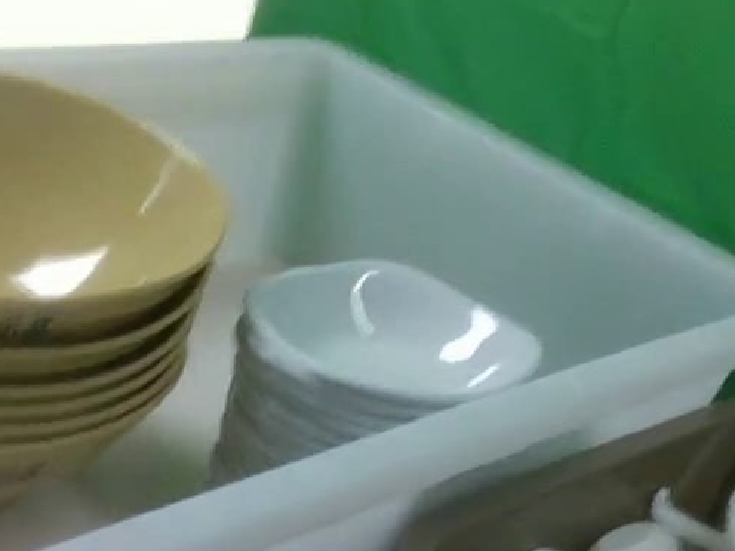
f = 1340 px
<question>is the camera less than 1m away from the point at (211, 320)
Return a boolean.</question>
<answer>True</answer>
<question>Would you say the point at (614, 396) is behind the point at (492, 131), depth-wise, from the camera's view? Return a boolean.</question>
<answer>False</answer>
<question>Between the point at (485, 179) and the point at (113, 159), which is at greater depth?</question>
<answer>point at (485, 179)</answer>
<question>The point at (491, 339) — depth (metres)? Just the number.</question>
<answer>0.607</answer>
<question>So how far away from us is the point at (431, 181) in this picture (metres)? Just the number.</question>
<answer>0.825</answer>
